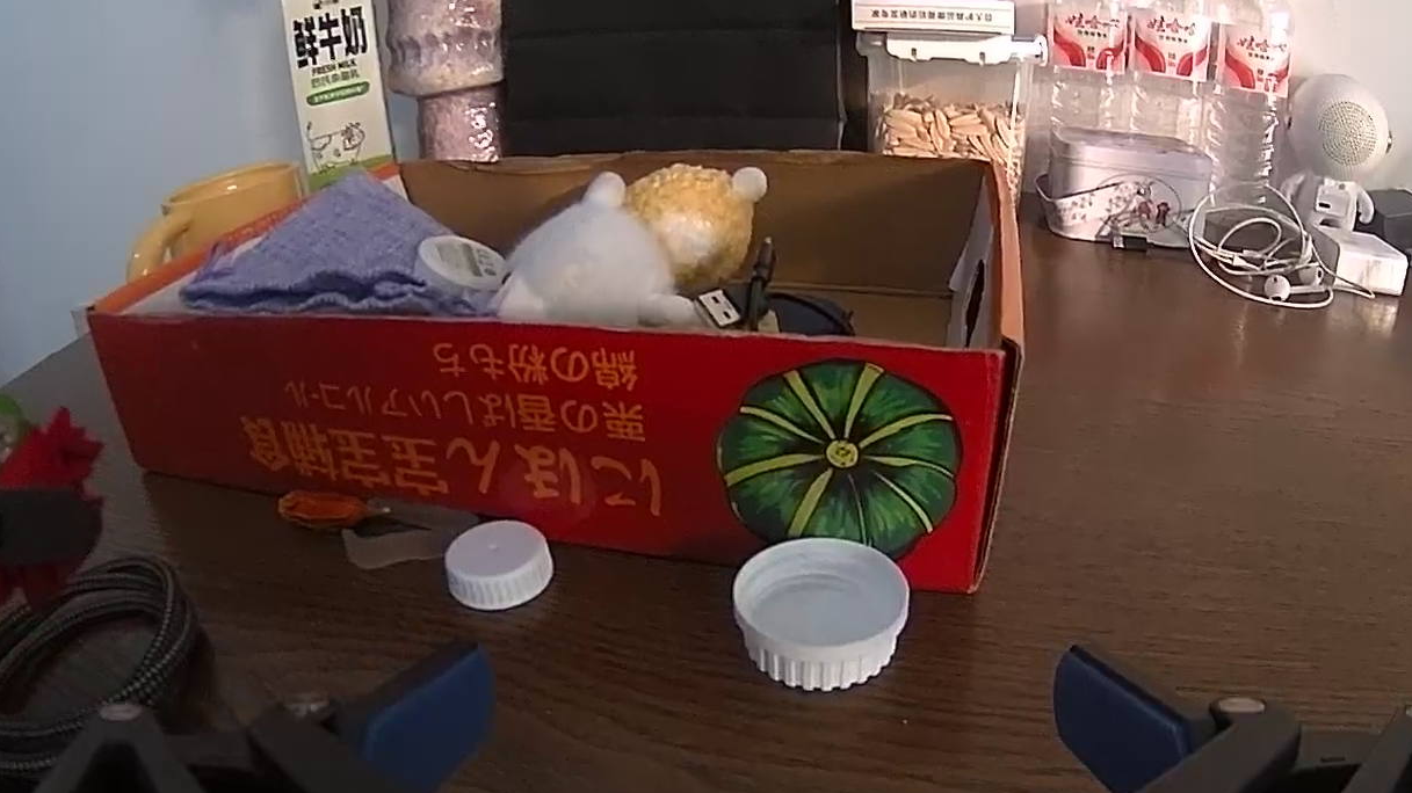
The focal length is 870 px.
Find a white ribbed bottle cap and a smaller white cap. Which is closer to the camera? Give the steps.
White ribbed bottle cap: at (823, 606), depth ≈ 20.0 cm
Smaller white cap: at (500, 565), depth ≈ 22.1 cm
Compare the depths: 20.0 < 22.1
Closer: white ribbed bottle cap
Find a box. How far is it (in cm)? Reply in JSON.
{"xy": [674, 444], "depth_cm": 21.6}
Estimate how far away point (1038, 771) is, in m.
0.17
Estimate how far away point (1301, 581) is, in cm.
22.0
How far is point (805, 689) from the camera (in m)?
0.20
